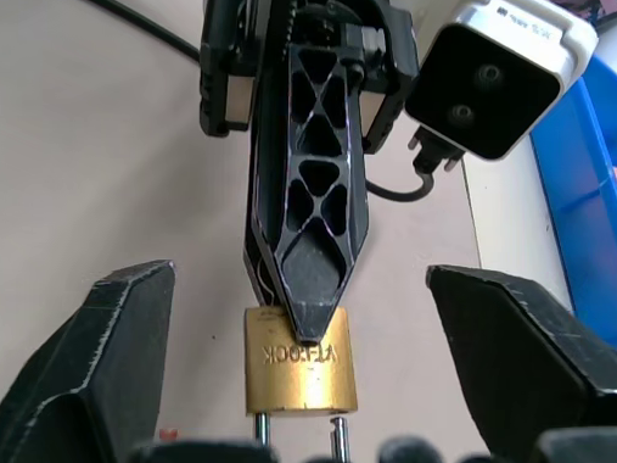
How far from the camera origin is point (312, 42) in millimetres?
141

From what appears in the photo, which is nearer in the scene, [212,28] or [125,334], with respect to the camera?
[125,334]

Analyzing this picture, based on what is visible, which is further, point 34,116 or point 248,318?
point 34,116

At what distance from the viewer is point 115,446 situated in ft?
0.207

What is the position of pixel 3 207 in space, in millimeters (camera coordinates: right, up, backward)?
(-113, 9, -171)

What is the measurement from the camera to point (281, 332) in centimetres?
11.5

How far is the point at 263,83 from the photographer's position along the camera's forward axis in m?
0.139

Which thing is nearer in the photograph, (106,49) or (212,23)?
(212,23)

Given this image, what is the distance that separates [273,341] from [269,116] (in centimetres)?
6.2

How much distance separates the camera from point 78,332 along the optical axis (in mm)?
65

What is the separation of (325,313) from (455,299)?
0.104 ft

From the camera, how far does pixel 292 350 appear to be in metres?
0.113

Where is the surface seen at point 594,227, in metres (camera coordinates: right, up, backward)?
(0.230, 0.003, -0.406)

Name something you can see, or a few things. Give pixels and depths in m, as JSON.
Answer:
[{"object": "padlock", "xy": [301, 360], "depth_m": 0.112}]

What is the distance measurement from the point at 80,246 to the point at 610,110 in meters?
0.595

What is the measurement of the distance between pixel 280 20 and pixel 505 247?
0.301 m

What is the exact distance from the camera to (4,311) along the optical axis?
15.7 centimetres

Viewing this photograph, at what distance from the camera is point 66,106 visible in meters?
0.205
